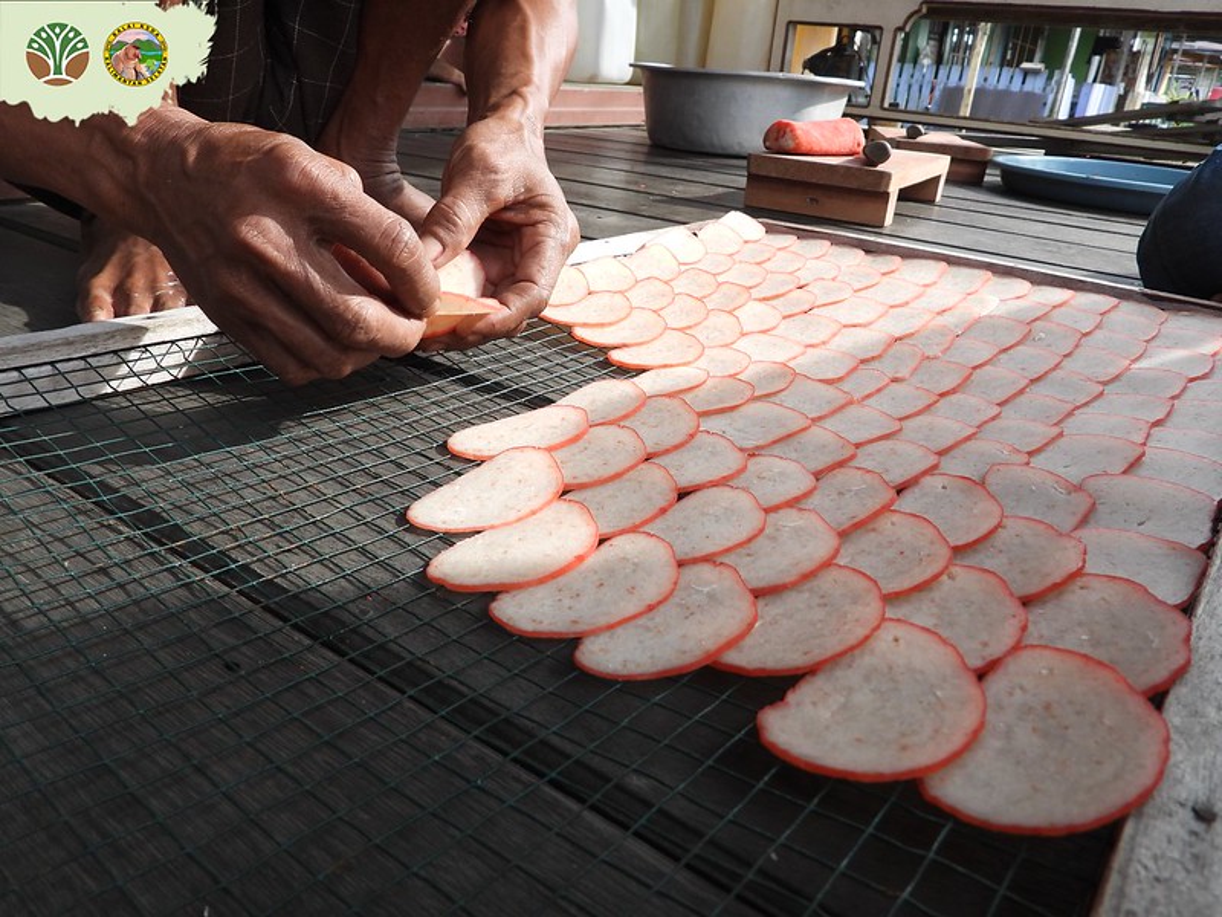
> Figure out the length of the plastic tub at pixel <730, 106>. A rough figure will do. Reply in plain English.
close to 0.4 m
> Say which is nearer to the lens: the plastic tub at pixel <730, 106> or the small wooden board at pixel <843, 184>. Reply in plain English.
The closer one is the small wooden board.
